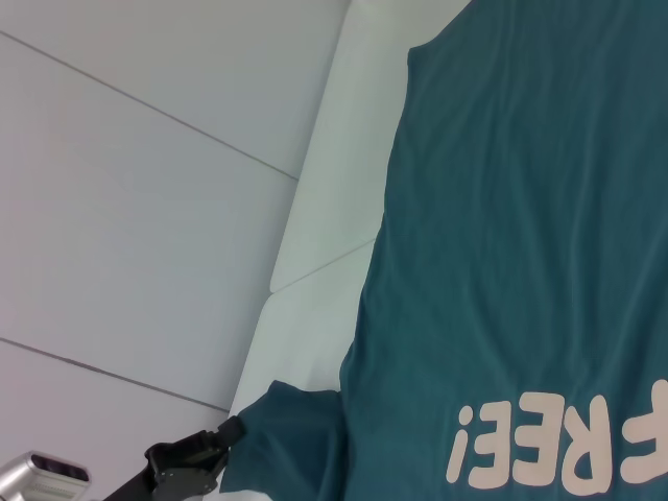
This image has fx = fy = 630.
Question: How far away does the surface at x=71, y=132 sit from the point where this was shot in mm? Number only.
Answer: 908

Question: The surface at x=458, y=280 and the surface at x=558, y=265: which one is nearer to the camera?
Answer: surface at x=558, y=265

Question: Say how far the surface at x=558, y=265 is from the surface at x=458, y=280. In mm, please. Number only.
Answer: 107

Question: Which of these is closer to the viewer: the surface at x=160, y=457 or the surface at x=154, y=77?
Answer: surface at x=160, y=457

Question: Depth to the surface at x=404, y=211, please. In mm, please. Number only.
Answer: 638

Question: What is the depth value of the surface at x=194, y=141 in mm? Number only.
Answer: 998

